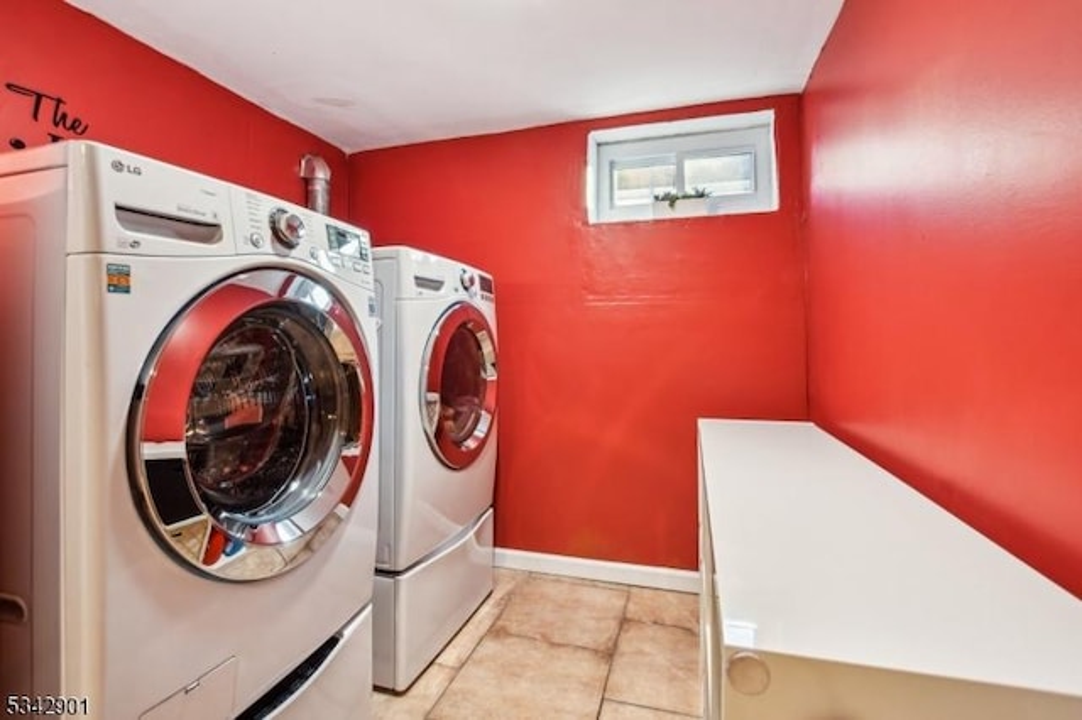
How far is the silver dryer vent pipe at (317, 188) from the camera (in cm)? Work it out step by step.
Opposite edges: (315, 154), (315, 211)
Real size ≈ 24.8 cm
Size in pixels = 211 − 154 = 57 px
Focal length ≈ 500 px
Depth = focal length × real size / size in pixels = 500 × 24.8 / 57 = 217.5 cm
